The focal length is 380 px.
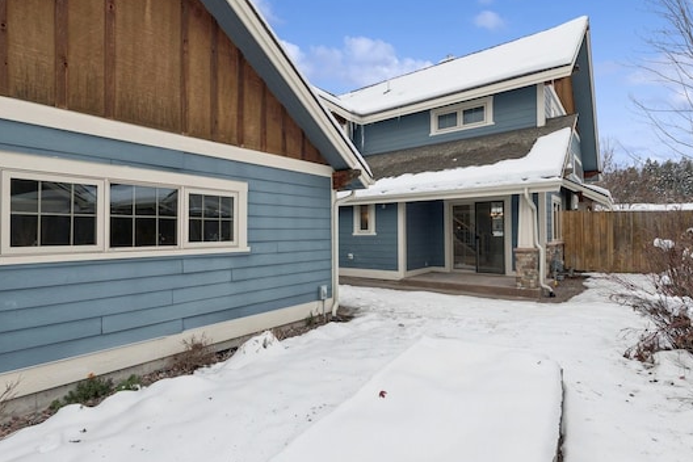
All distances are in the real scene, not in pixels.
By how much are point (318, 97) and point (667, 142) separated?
1309 centimetres

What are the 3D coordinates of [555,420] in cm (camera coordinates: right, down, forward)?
(122, 111, 233)

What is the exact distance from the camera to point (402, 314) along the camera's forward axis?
24.0 feet

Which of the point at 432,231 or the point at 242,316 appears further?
the point at 432,231

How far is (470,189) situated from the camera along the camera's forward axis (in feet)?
29.9

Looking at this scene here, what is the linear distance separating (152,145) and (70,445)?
2.98 metres

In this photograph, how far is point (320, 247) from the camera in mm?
6795

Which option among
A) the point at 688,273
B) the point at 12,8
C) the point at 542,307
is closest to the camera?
the point at 12,8

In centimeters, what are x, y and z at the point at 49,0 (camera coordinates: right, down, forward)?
(-282, -219, 343)

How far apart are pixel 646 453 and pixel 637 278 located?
8480 mm

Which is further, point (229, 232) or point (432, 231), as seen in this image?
point (432, 231)

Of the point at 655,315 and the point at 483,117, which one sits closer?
the point at 655,315

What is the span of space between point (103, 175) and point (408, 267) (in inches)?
344

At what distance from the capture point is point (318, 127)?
6137 millimetres

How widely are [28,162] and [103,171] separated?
64 cm

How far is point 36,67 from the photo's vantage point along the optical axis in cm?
338

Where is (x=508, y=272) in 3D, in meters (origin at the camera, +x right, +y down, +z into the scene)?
(4.55, 1.15, 11.01)

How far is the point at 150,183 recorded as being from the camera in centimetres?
428

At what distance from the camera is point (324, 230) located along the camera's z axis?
270 inches

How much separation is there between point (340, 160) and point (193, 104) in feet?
8.99

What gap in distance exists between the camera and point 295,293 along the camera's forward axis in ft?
20.6

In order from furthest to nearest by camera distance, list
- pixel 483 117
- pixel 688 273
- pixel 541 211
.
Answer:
1. pixel 483 117
2. pixel 541 211
3. pixel 688 273

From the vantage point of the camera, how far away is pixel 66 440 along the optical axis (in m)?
2.91
